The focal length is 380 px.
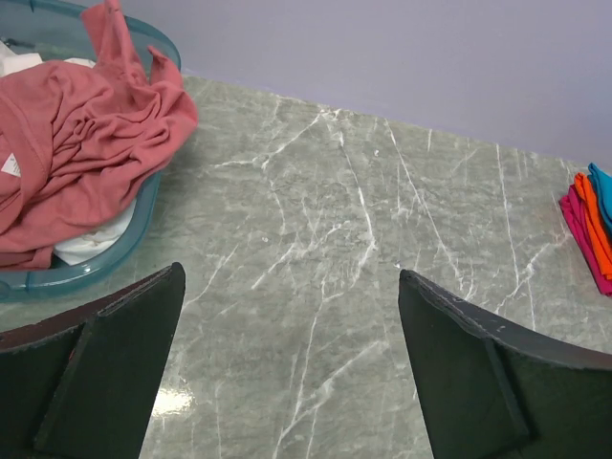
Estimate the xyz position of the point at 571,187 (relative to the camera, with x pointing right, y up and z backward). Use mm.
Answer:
(474, 78, -658)

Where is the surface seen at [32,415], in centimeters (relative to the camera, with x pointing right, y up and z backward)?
(-5.0, -3.4, -6.8)

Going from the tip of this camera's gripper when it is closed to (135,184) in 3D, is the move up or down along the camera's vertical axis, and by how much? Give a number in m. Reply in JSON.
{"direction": "up", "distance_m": 0.062}

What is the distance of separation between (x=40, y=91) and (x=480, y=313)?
42.5cm

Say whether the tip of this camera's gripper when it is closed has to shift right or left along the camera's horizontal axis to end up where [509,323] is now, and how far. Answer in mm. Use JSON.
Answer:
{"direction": "right", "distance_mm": 57}

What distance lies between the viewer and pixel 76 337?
81mm

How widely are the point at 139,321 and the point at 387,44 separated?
554 mm

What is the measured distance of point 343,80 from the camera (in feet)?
1.944

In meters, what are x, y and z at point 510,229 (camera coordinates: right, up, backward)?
(0.330, 0.003, -0.597)

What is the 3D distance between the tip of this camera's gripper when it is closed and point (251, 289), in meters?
0.275

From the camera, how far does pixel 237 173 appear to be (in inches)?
19.43

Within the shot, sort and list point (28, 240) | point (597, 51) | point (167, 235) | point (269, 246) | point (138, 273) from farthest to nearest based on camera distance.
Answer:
point (597, 51), point (269, 246), point (167, 235), point (138, 273), point (28, 240)

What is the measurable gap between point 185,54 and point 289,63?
0.499 ft

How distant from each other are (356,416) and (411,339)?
288mm

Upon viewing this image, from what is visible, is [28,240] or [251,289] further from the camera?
[251,289]

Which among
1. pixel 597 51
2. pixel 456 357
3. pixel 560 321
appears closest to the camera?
pixel 456 357

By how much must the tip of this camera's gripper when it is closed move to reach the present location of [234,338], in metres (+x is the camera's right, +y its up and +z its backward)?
(-0.065, -0.092, -0.233)

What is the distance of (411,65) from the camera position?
1.880 ft

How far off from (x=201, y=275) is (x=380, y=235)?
24.2cm

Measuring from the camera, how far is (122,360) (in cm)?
10.1

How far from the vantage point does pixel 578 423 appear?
0.182 ft

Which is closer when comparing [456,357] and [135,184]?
[456,357]

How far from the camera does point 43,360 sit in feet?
0.231

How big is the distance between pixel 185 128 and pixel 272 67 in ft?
0.807

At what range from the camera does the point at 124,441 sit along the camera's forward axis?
10.3 centimetres

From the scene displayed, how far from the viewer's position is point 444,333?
10.0cm

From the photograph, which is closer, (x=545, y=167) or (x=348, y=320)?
(x=348, y=320)
